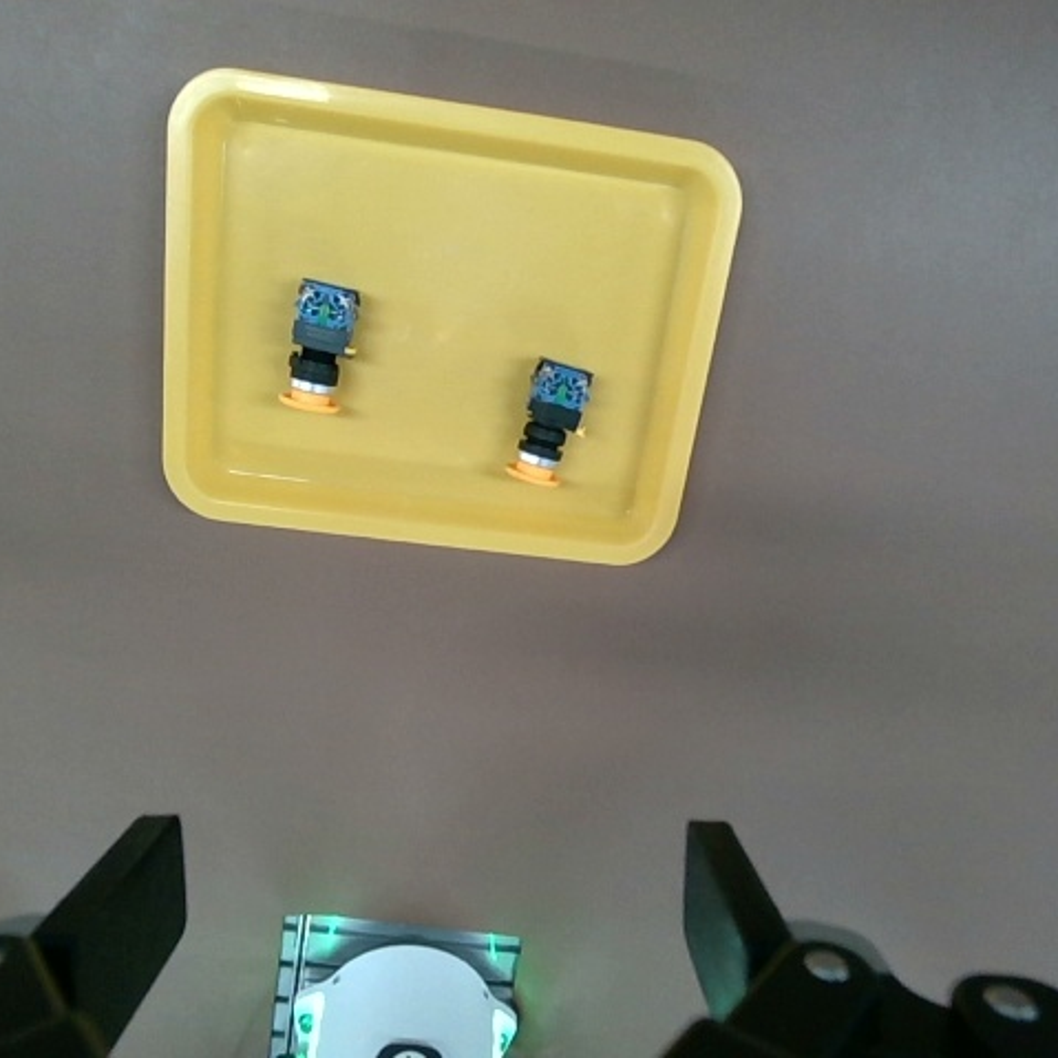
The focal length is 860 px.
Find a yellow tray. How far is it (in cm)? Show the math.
Location: (502, 239)
Opposite edges: (166, 286), (708, 363)
Size in pixels = sqrt((708 - 166)**2 + (363 - 286)**2) = 547 px
True size ~ 33.1 cm
Distance = focal length * true size / size in pixels = 860 * 33.1 / 547 = 52.0 cm
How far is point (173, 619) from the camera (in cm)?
59.9
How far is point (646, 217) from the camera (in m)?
0.527
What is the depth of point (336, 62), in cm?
49.4
